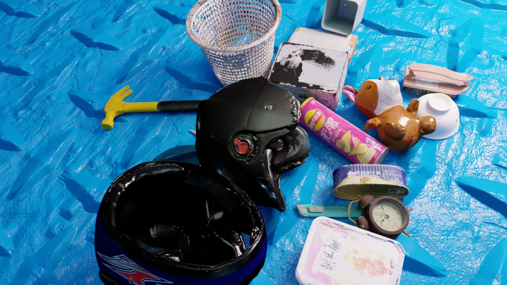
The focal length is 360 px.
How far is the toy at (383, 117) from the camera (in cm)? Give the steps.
Opposite edges: (347, 85), (404, 150)
Physical size across the view ≈ 19.4 cm
Apparent size = √((404 − 347)² + (150 − 85)²) = 86 px
Depth = focal length × physical size / apparent size = 360 × 19.4 / 86 = 81.2 cm
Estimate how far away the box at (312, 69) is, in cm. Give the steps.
Opposite edges: (323, 30), (300, 101)
Physical size across the view ≈ 19.4 cm
Apparent size = √((323 − 300)² + (101 − 30)²) = 75 px
Depth = focal length × physical size / apparent size = 360 × 19.4 / 75 = 93.1 cm
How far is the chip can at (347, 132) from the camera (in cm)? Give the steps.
Opposite edges: (300, 107), (382, 161)
Physical size across the view ≈ 21.9 cm
Apparent size = √((382 − 300)² + (161 − 107)²) = 98 px
Depth = focal length × physical size / apparent size = 360 × 21.9 / 98 = 80.4 cm
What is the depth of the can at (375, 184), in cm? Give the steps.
Opposite edges: (333, 183), (406, 180)
Physical size across the view ≈ 15.0 cm
Apparent size = √((406 − 333)² + (183 − 180)²) = 73 px
Depth = focal length × physical size / apparent size = 360 × 15.0 / 73 = 74.0 cm
